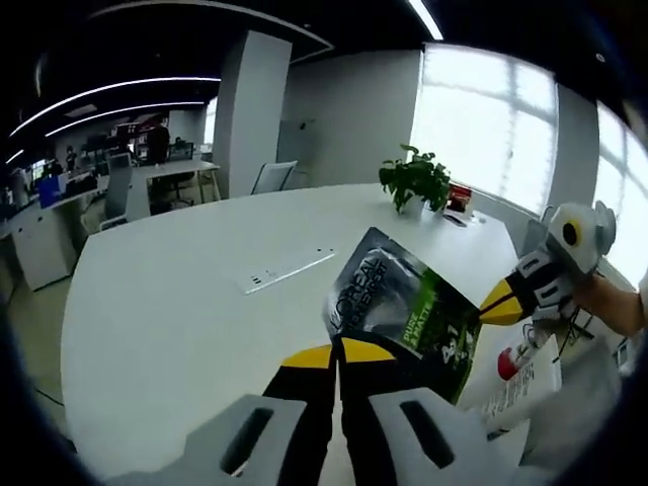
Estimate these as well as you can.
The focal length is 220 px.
Prompt: Please tell me whether the point at 338,214 or the point at 396,149 is farther from the camera. Reply in plain English.
Response: Farther: the point at 396,149

Prompt: Distance of the point at 385,210 from camera < 80 centimeters? Return a boolean.
Response: False

Prompt: the point at 260,79 further from lens than the point at 315,344
Return a boolean.
Response: True

Prompt: What's the depth to the point at 236,381? Roughly is fine. Reply in plain English.
Response: 22 centimeters, roughly.

Prompt: Distance between the point at 315,344 and the point at 396,149 please
Roughly is fine. Reply in plain English.
Response: Estimated: 251 centimeters.

Prompt: What distance separates the point at 236,381 from the point at 475,108? Roughly is fine. Reply in plain English.
Response: About 274 centimeters, straight-line.

Prompt: I'd like the distance from the camera to the point at 475,108. Roughly is fine. Reply in plain English.
Response: Maybe 158 centimeters.

